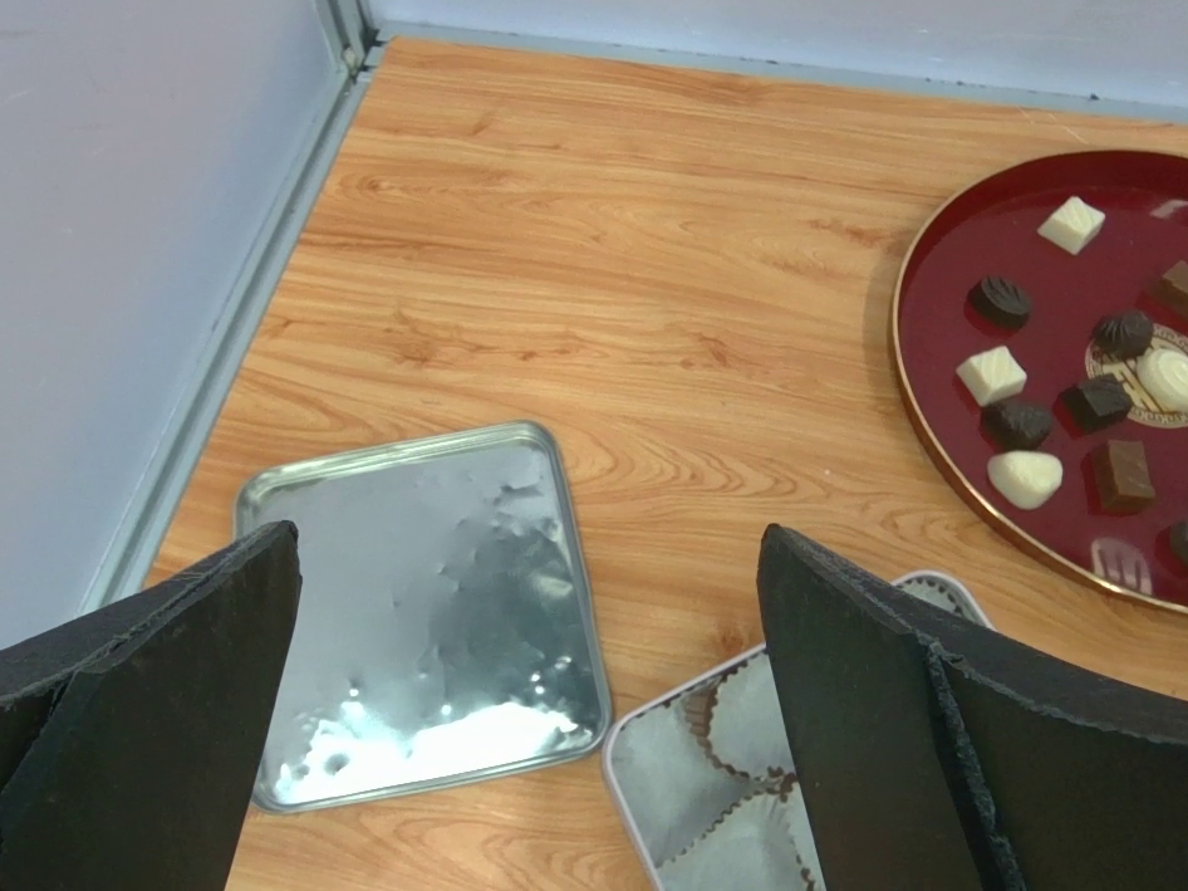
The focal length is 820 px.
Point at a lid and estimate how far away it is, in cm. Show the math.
Location: (426, 617)
Edge pixels: (379, 446), (439, 787)
Size in pixels = √((439 - 379)² + (787 - 446)²) = 346 px
Physical size ≈ 18.9 cm
Depth = focal length × physical size / size in pixels = 820 × 18.9 / 346 = 44.8 cm
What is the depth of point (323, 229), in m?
0.56
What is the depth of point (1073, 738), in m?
0.06
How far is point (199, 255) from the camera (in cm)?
55.0
